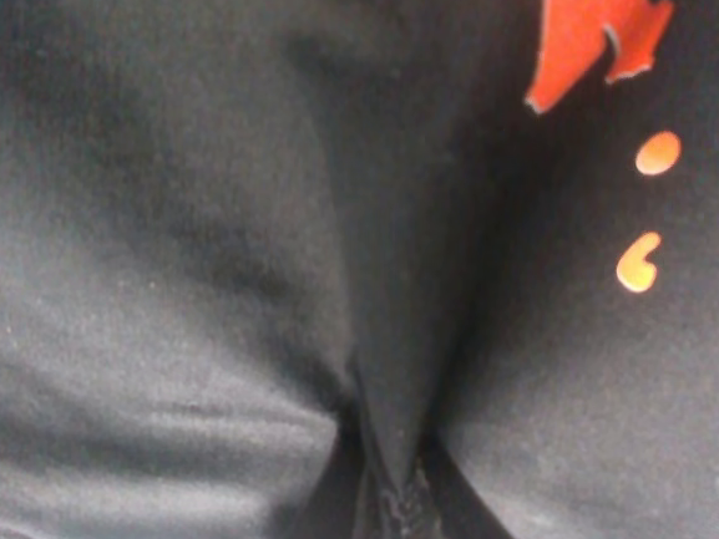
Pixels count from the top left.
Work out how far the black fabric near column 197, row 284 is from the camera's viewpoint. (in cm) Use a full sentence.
In camera coordinates, the black fabric near column 197, row 284 has a depth of 10.8 cm.
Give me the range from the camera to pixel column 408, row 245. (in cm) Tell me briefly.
Pixel column 408, row 245 is at a depth of 10.3 cm.
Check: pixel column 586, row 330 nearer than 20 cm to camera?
yes
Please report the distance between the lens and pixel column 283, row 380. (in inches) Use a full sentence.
Pixel column 283, row 380 appears at a camera distance of 4.7 in.
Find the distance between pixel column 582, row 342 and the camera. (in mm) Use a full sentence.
Looking through the camera, pixel column 582, row 342 is about 112 mm away.
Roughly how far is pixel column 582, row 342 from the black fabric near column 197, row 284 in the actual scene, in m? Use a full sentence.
Between pixel column 582, row 342 and the black fabric near column 197, row 284, the distance is 0.057 m.
